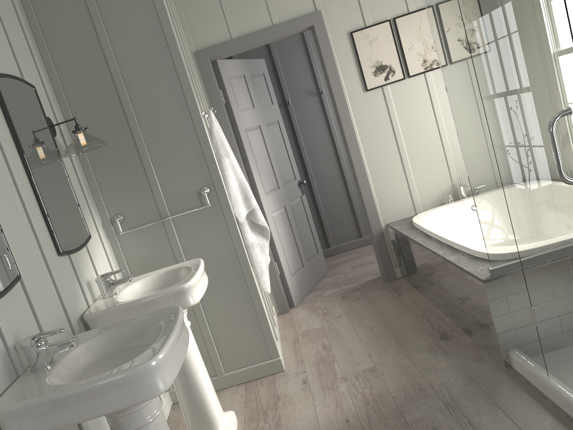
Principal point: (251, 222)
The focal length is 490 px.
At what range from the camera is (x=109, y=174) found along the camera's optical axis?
292cm

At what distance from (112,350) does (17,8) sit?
1.95 m

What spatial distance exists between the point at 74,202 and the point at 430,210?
263 cm

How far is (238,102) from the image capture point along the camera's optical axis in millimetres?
4004

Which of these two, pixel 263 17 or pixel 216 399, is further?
pixel 263 17

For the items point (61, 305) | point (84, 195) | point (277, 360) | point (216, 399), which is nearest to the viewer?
point (61, 305)

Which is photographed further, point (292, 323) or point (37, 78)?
point (292, 323)

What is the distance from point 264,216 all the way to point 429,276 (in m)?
1.38

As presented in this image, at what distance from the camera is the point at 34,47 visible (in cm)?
275

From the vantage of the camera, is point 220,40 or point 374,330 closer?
point 374,330

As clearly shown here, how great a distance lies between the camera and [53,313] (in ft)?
6.69

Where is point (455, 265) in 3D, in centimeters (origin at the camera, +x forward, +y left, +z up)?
(267, -110, -23)

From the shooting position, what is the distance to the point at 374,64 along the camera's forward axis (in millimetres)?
3799

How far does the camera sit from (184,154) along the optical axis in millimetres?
2905

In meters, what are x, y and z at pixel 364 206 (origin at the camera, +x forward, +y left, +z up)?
(3.99, -0.91, 0.13)

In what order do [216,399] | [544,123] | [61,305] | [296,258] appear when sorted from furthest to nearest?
[296,258] > [216,399] > [61,305] > [544,123]

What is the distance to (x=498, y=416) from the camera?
2.09 m

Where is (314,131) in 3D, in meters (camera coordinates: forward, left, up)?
(5.18, -0.66, 0.95)

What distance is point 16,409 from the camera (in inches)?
55.8

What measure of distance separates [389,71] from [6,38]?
2.66m

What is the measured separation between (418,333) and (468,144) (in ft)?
4.40

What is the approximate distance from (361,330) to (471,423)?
4.10ft

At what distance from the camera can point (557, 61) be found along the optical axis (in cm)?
141
